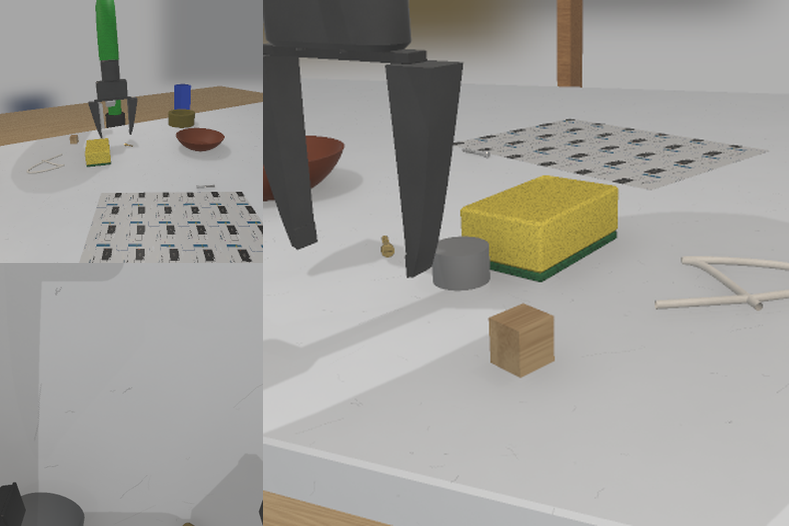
- What's the camera depth reading for the point at x=194, y=435?
a: 14.1 centimeters b: 1.6 centimeters c: 3.2 centimeters d: 6.8 centimeters
- a
- Of the point at x=228, y=425 and the point at x=232, y=297, which is a longer way from the camera?
a: the point at x=232, y=297 b: the point at x=228, y=425
- b
- In this image, which is closer: the point at x=140, y=272 or the point at x=177, y=393?
a: the point at x=177, y=393 b: the point at x=140, y=272
- b
- Let me check the distance from the point at x=232, y=297 to the point at x=149, y=390.
a: 4.3 centimeters b: 6.0 centimeters
- a
- Checking: how far is the point at x=149, y=390 from my camera right now?
a: 8.3 centimeters b: 19.5 centimeters c: 5.4 centimeters d: 12.7 centimeters
- d
